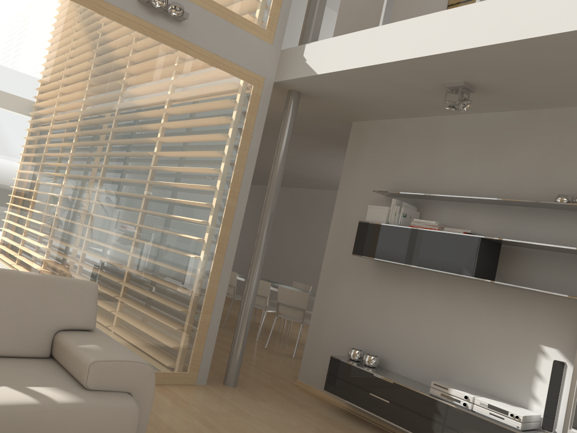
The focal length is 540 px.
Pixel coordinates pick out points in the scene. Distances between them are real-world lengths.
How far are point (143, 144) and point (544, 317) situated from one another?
10.3ft

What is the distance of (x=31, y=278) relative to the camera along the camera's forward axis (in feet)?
9.53

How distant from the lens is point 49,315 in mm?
2896

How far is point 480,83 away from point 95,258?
3.02 m

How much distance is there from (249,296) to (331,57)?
84.3 inches

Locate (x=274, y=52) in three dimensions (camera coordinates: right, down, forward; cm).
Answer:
(-12, -145, 477)

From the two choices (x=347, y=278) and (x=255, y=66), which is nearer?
(x=255, y=66)

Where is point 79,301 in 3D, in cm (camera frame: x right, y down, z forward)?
(-117, 47, 303)

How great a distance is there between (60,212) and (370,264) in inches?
105

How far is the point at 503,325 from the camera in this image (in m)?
3.90

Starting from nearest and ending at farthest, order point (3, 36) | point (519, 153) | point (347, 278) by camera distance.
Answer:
1. point (3, 36)
2. point (519, 153)
3. point (347, 278)

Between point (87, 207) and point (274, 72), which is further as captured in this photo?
point (274, 72)

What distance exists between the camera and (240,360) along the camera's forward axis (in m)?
4.75

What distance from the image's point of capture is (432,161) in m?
4.68

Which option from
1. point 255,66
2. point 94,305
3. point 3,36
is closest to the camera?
point 94,305

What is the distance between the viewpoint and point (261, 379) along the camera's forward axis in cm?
525

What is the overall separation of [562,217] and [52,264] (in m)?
3.55

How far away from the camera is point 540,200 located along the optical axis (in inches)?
153

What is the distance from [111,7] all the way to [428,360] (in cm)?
358

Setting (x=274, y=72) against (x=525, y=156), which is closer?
(x=525, y=156)

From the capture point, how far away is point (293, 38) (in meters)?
8.61

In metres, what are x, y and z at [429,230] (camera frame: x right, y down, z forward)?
(1.10, 0.11, 4.19)

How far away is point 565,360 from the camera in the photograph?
354cm
